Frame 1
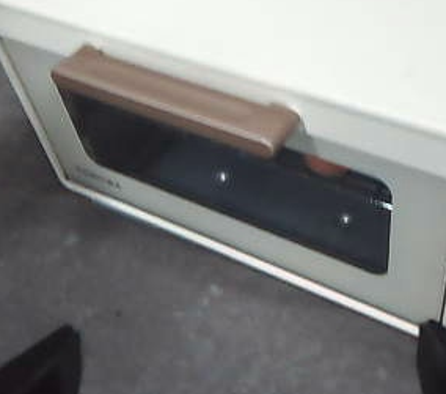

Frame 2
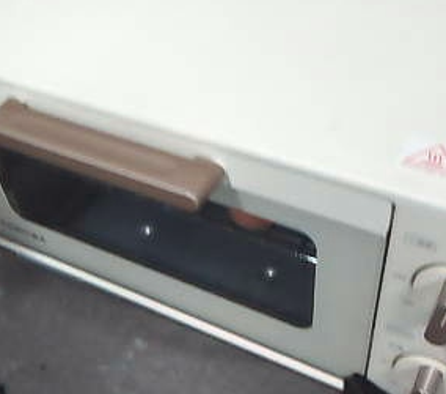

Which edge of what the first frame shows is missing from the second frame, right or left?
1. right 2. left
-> 2
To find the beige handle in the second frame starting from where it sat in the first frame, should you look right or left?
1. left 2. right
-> 1
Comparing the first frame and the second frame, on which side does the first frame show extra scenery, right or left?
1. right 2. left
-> 2
